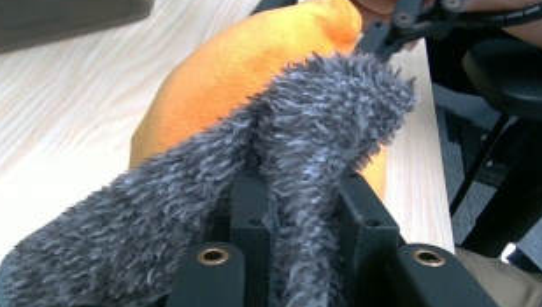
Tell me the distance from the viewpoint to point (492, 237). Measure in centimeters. 50.6 cm
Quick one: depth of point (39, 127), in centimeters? 24.1 cm
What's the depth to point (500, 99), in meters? 0.324 m
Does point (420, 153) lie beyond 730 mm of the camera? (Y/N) N
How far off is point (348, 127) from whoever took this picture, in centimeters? 9.8 cm
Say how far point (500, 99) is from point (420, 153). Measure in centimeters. 8.5 cm
